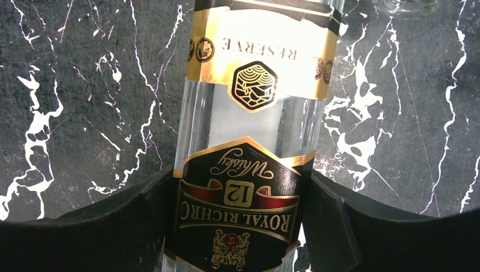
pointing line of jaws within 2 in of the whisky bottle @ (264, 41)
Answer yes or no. no
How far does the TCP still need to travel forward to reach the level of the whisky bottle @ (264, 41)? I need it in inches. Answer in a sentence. The gripper's remaining advance to be level with the whisky bottle @ (264, 41) is 0.3 in.
